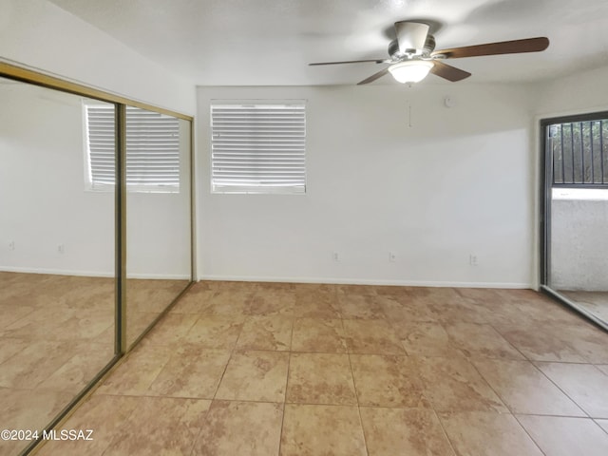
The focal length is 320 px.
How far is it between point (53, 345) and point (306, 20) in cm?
268

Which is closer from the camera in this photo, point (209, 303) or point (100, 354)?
point (100, 354)

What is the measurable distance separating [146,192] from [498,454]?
3216 mm

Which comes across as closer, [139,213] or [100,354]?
[100,354]

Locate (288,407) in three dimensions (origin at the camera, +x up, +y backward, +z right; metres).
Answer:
(-1.13, -2.00, -0.10)

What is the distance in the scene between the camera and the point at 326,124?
390 centimetres

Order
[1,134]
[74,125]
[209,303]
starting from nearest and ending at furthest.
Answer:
[1,134] → [74,125] → [209,303]

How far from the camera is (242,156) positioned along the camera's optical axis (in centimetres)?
402

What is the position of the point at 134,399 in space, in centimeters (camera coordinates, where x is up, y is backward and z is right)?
(-112, -206, -111)

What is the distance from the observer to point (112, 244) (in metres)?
2.42

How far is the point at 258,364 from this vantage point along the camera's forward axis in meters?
2.43

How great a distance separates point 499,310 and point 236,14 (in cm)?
365

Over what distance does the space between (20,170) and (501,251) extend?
460 centimetres

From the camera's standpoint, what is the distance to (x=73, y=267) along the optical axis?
2.20 meters

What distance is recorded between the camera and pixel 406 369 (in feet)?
7.82

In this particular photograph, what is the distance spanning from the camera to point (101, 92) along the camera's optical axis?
84.9 inches

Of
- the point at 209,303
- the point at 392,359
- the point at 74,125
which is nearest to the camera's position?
the point at 74,125

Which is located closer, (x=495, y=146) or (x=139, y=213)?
(x=139, y=213)

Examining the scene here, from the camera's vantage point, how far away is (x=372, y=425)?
1.86 metres

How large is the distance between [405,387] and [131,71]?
3.15 m

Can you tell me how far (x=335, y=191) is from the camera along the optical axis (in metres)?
3.99

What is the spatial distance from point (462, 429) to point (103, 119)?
3.09 metres

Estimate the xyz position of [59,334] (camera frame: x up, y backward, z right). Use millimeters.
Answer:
(-701, -2070, -1604)
